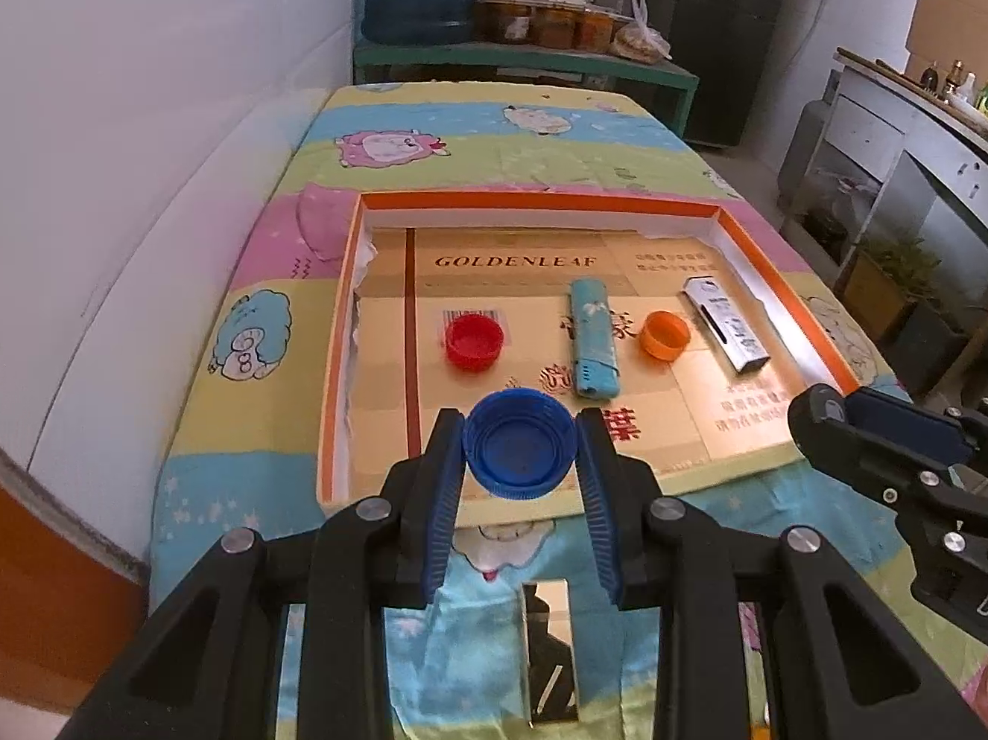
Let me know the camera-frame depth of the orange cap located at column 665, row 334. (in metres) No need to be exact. 0.27m
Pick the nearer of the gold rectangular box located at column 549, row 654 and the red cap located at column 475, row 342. The gold rectangular box
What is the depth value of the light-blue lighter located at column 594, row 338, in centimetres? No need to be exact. 25cm
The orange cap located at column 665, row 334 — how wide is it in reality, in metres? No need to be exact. 0.03m
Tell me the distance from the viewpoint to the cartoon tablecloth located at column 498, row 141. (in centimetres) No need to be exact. 49cm
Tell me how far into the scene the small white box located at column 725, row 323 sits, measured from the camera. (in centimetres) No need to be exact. 28cm
